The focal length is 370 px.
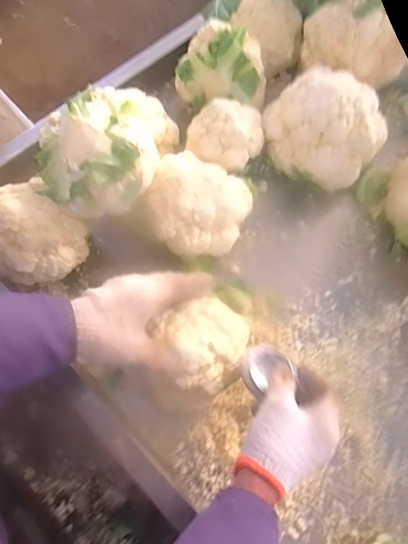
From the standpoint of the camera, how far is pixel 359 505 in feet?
1.591

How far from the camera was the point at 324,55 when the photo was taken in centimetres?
60.6

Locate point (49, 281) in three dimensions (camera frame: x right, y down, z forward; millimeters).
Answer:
(-210, 13, 511)

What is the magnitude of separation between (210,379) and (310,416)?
0.120m

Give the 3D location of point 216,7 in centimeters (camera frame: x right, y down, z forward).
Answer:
(2.2, -45.7, 64.8)

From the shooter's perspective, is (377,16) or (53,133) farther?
(377,16)

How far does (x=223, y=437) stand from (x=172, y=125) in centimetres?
47.8

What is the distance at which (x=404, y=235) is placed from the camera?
58.0cm

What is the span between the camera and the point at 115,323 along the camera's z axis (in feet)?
1.209

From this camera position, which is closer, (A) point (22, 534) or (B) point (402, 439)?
(B) point (402, 439)

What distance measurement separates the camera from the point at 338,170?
0.580 m

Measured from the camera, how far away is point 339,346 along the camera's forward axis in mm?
555

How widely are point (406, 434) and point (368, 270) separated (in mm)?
242

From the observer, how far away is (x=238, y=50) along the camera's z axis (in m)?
0.584

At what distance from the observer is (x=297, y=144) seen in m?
0.581

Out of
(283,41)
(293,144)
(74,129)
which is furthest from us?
(283,41)

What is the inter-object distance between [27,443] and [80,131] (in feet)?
2.184

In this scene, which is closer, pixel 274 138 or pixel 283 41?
pixel 274 138

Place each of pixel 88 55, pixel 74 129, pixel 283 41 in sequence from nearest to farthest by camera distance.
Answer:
1. pixel 74 129
2. pixel 283 41
3. pixel 88 55

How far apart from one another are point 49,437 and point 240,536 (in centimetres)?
62.5

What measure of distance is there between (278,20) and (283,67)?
8.1cm

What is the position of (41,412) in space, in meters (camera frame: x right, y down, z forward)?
(-0.352, 0.304, 0.812)

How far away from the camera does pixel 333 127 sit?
554mm
